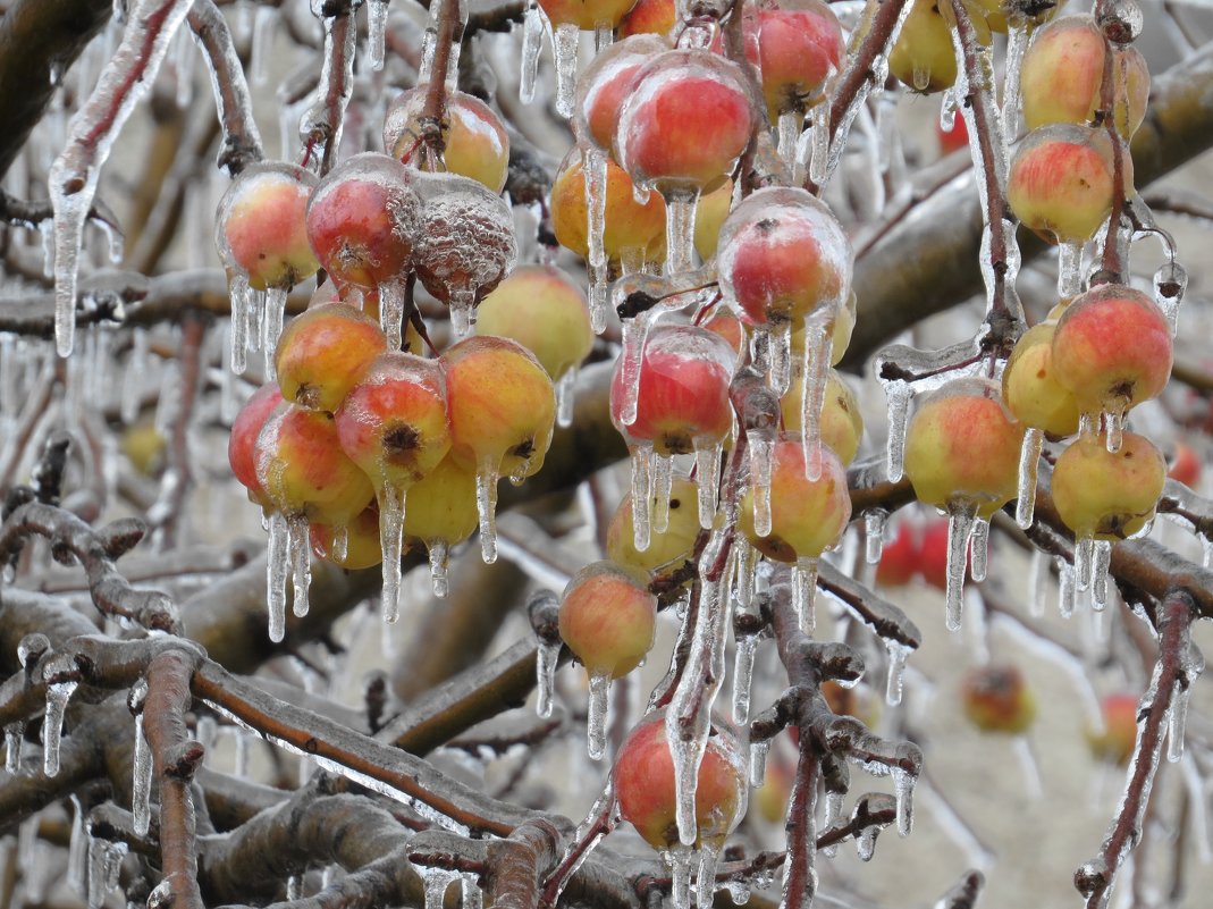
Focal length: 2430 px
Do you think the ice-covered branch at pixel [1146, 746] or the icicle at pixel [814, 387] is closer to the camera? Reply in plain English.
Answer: Comparing the ice-covered branch at pixel [1146, 746] and the icicle at pixel [814, 387], the smaller distance from the camera belongs to the icicle.
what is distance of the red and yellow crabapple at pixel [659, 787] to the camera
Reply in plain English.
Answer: From where the picture was taken, the red and yellow crabapple at pixel [659, 787] is about 56.6 cm away.
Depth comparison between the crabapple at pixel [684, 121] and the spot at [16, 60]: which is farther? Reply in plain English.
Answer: Between the crabapple at pixel [684, 121] and the spot at [16, 60], the object deeper in the scene is the spot at [16, 60].
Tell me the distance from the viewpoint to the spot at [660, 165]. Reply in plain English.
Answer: The camera is separated from the spot at [660, 165] by 52.9 cm.
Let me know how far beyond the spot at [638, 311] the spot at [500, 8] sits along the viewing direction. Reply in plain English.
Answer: Subtracting the depth of the spot at [638, 311] from that of the spot at [500, 8] gives 27.0 cm.
